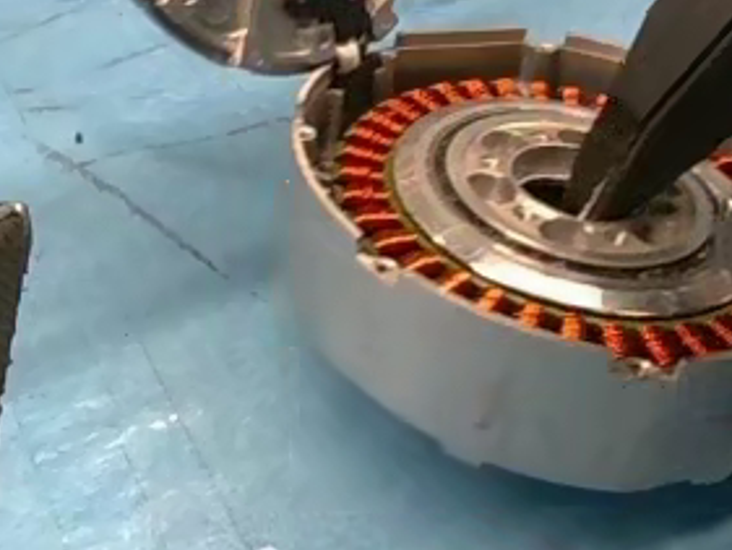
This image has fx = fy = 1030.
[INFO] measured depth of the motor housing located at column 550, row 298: 6 inches
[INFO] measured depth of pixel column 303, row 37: 7 inches
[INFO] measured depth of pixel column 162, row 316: 8 inches
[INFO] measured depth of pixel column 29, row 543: 7 inches
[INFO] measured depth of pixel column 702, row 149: 6 inches
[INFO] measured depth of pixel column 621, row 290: 6 inches
